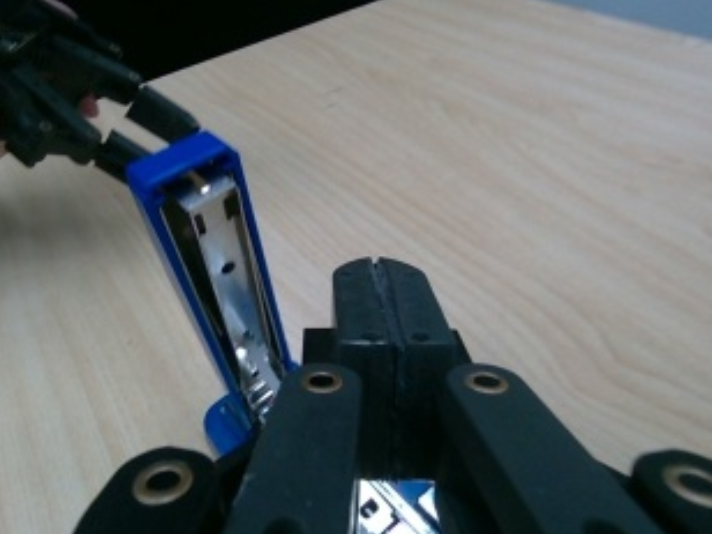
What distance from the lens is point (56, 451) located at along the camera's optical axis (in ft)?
0.68

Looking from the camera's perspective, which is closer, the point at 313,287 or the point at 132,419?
the point at 132,419

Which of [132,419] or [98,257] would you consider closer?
[132,419]

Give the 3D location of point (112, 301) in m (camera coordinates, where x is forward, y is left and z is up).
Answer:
(0.268, 0.134, -0.019)

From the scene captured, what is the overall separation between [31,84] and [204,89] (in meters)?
0.23

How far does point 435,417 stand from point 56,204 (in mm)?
346

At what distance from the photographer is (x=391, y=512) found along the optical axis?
151 millimetres

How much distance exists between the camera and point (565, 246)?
27.6 centimetres

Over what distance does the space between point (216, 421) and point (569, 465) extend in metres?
0.17

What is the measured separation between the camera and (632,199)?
11.76 inches

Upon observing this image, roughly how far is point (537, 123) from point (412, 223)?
14.1 centimetres

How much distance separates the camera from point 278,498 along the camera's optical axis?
50mm

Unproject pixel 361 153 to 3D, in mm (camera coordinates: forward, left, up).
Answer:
(354, -4, 80)

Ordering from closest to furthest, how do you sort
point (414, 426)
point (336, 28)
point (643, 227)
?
point (414, 426), point (643, 227), point (336, 28)

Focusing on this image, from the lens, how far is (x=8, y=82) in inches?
8.84

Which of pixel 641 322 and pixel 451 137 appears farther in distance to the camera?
pixel 451 137

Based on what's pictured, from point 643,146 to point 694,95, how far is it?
0.09 metres

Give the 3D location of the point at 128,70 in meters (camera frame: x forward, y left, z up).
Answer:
(0.284, 0.132, 0.114)

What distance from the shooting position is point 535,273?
0.863 ft

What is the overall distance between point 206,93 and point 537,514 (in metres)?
0.46

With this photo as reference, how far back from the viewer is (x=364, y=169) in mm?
340

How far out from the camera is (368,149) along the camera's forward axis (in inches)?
14.12

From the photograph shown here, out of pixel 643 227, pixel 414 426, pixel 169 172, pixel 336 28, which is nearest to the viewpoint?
pixel 414 426
